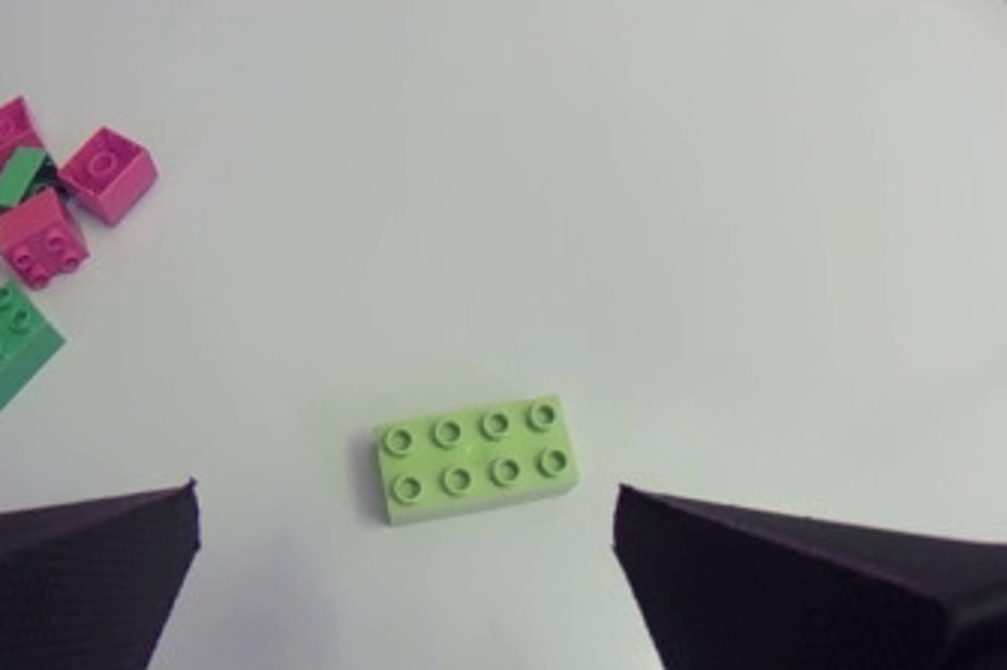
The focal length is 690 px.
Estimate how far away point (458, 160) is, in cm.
29.2
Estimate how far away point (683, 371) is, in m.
0.249
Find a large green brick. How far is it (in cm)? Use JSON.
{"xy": [473, 458], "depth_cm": 21.6}
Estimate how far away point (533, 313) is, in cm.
26.0
